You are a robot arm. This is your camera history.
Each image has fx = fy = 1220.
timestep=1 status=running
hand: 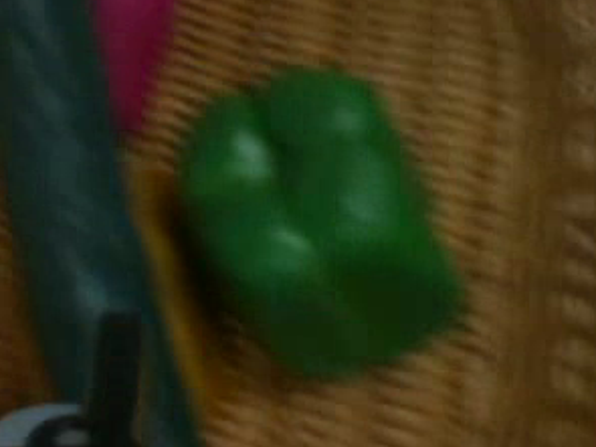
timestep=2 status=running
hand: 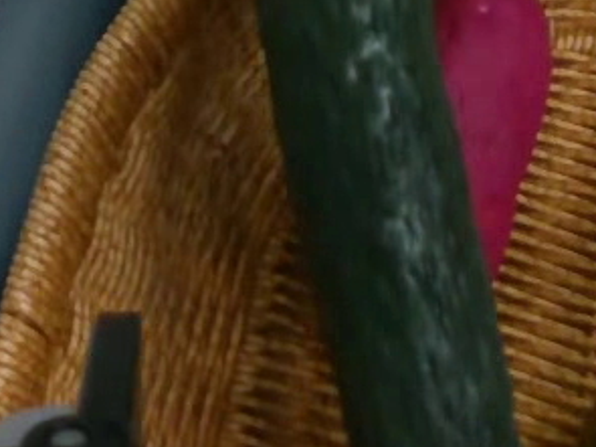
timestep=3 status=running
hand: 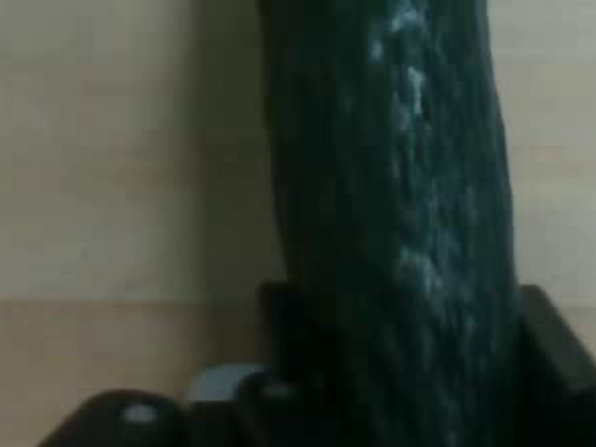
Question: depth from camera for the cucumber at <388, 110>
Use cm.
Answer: approximately 15.6 cm

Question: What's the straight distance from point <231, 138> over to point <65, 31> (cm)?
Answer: approximately 3.8 cm

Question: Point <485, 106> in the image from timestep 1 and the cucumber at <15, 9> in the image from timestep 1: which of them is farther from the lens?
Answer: point <485, 106> in the image from timestep 1

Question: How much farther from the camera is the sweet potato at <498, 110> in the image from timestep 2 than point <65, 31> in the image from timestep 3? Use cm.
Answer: 7.8 cm

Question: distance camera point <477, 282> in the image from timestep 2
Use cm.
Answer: approximately 25.2 cm

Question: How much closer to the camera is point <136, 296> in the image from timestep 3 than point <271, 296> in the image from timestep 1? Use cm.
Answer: 10.4 cm

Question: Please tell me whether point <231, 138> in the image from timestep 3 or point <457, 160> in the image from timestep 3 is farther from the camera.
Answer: point <231, 138> in the image from timestep 3

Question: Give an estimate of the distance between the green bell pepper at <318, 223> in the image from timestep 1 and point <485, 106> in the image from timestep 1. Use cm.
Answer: approximately 9.1 cm

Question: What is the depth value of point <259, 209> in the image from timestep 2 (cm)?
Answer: approximately 34.4 cm

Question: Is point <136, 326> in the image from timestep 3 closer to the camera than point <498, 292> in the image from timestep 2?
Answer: yep

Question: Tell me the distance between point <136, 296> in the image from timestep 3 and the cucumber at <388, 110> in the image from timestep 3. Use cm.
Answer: approximately 8.1 cm

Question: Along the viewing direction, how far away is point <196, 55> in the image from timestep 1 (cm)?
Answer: approximately 39.8 cm

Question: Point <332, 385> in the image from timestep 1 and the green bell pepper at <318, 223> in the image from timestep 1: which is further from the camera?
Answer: point <332, 385> in the image from timestep 1

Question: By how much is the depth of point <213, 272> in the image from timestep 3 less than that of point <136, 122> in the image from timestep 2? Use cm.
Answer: 8.3 cm

